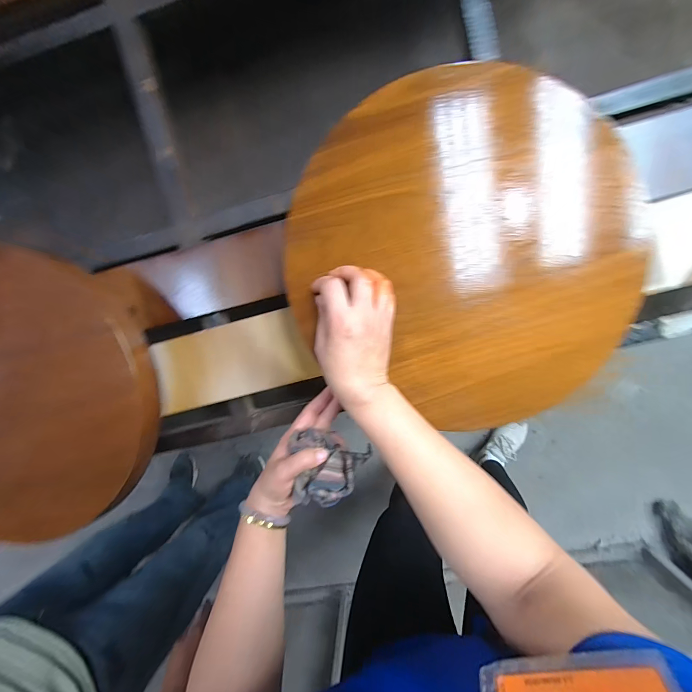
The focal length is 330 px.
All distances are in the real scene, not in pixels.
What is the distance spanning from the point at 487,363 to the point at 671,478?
1450 millimetres

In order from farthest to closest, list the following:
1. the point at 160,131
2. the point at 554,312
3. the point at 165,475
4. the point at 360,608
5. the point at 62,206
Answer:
the point at 165,475 > the point at 62,206 > the point at 360,608 > the point at 160,131 > the point at 554,312

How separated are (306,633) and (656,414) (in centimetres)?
146.7

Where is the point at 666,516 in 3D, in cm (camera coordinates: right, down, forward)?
(108.2, 57.6, 111.5)

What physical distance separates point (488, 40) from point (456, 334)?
41.2 cm

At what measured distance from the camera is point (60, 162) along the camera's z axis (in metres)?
0.68

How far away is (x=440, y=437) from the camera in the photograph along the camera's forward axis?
13.44 inches

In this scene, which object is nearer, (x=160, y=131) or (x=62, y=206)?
(x=160, y=131)

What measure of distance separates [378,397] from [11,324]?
0.52m

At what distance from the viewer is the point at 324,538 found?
1345mm

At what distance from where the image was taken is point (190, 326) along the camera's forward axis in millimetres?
521

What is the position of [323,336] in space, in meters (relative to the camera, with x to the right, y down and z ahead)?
(-0.025, -0.010, 0.361)

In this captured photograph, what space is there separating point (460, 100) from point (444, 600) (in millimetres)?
760

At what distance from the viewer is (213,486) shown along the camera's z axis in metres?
1.23

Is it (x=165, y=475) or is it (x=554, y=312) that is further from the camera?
(x=165, y=475)

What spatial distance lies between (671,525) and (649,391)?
1.493ft

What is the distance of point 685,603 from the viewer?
959 mm

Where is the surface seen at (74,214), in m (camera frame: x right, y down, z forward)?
(-0.591, -0.286, 0.718)

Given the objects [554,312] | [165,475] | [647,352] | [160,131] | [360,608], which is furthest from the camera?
[165,475]

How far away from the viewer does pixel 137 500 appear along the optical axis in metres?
1.16

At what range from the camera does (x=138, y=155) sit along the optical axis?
27.92 inches

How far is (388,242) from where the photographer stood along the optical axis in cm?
38.9

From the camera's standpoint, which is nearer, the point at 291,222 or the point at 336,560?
the point at 291,222
